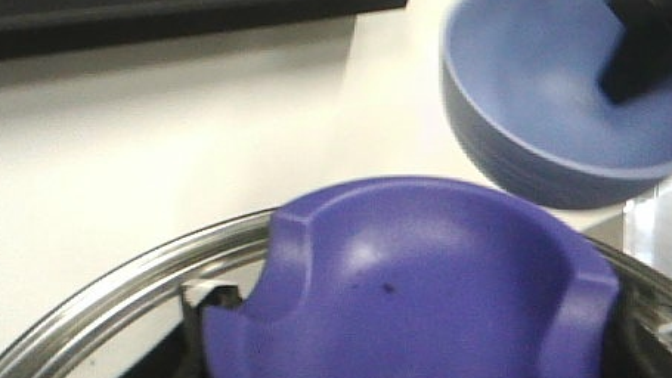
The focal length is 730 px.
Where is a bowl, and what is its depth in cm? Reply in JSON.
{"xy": [528, 46], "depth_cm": 40.8}
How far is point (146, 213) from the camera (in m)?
0.52
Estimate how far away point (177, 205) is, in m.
0.54
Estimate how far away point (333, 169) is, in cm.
61.6
